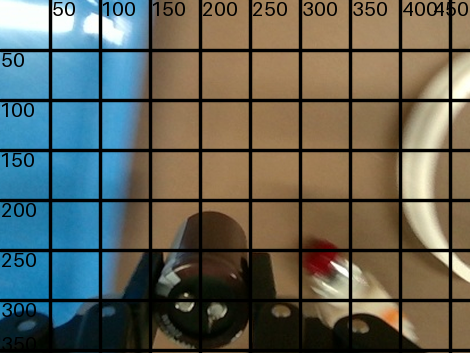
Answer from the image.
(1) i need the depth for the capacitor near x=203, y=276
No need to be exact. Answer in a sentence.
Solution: The capacitor near x=203, y=276 appears at a camera distance of 13 cm.
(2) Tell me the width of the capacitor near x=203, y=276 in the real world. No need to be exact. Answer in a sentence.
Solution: The capacitor near x=203, y=276 has a width of 3 cm.
